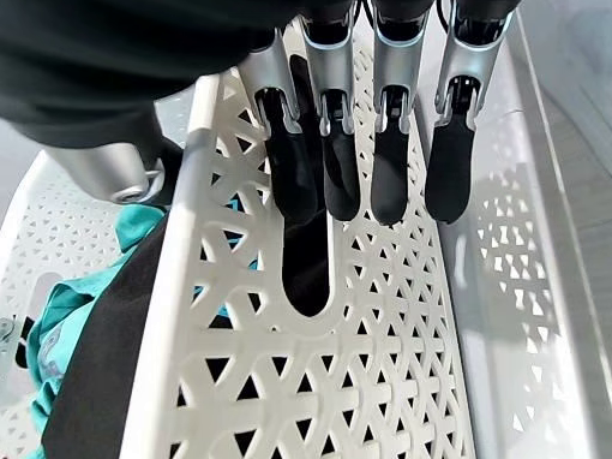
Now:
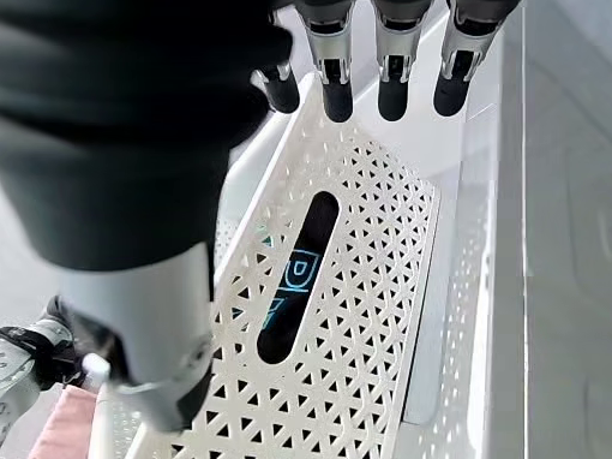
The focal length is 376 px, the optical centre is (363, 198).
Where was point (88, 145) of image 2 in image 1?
on the gripper
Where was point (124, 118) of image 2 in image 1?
on the gripper
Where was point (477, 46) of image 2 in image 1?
moved
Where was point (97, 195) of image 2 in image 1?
on the gripper
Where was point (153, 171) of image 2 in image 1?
on the gripper
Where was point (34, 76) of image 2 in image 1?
on the gripper
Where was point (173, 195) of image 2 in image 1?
on the gripper
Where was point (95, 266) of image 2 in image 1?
on the gripper
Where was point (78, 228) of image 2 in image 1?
on the gripper
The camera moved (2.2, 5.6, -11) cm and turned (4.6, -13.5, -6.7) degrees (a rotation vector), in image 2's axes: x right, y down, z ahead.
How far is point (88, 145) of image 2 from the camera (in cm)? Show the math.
Same point in image 1: it moves with the camera, so can't triangulate
Depth by eye ≈ 4.7 cm
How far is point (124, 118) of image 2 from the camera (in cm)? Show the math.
Same point in image 1: it moves with the camera, so can't triangulate
Depth by eye ≈ 4.7 cm
